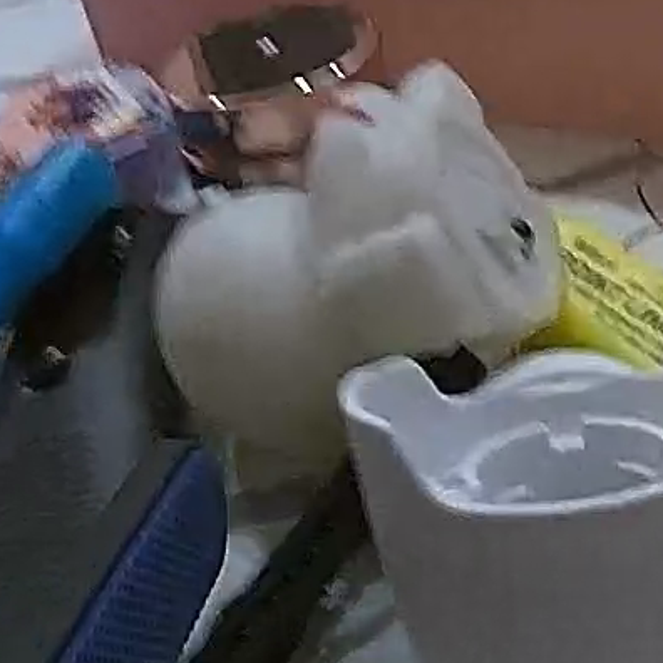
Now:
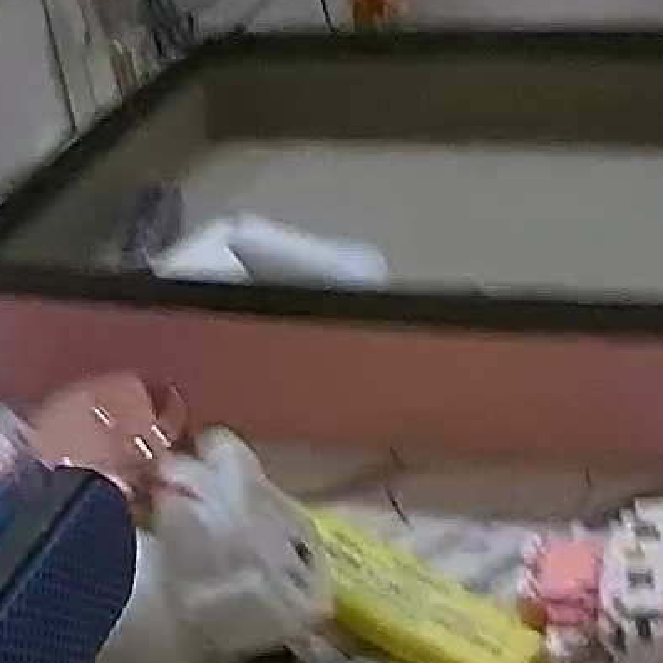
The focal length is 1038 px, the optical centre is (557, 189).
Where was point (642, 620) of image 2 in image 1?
out of view
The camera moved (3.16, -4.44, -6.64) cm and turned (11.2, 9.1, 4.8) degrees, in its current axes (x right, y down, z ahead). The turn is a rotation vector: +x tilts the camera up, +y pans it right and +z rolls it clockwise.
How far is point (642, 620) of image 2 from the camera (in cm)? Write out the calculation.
Match in image 1: out of view, so can't triangulate
Estimated depth ≈ 21.9 cm
